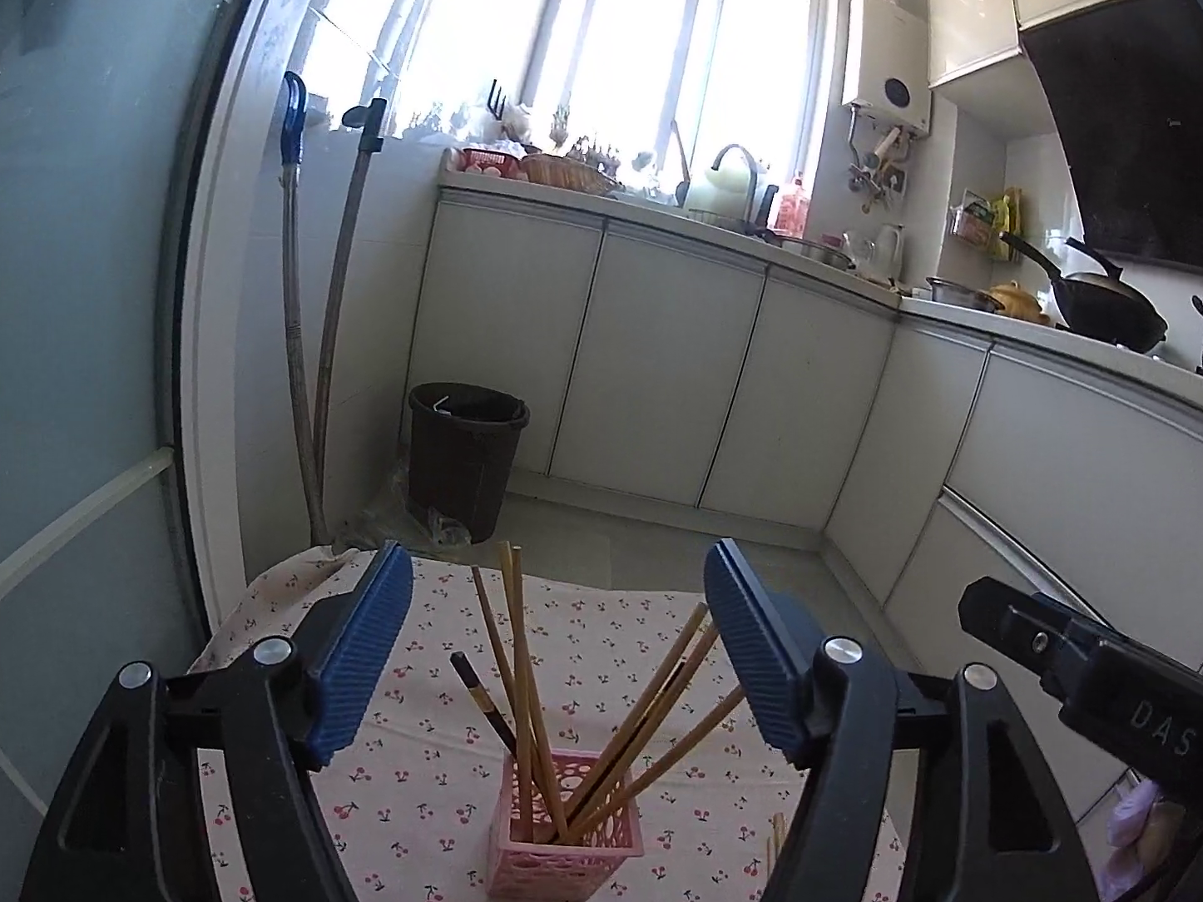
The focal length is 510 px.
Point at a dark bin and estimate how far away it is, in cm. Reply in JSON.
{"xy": [465, 428], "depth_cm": 96.7}
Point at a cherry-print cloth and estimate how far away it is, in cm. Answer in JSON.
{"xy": [409, 797], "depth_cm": 28.5}
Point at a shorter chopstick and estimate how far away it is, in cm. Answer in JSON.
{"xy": [460, 661], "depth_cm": 23.4}
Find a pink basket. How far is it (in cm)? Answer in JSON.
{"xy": [599, 853], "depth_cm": 19.3}
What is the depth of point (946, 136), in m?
1.188
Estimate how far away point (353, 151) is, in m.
0.665
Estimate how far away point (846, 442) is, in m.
1.225
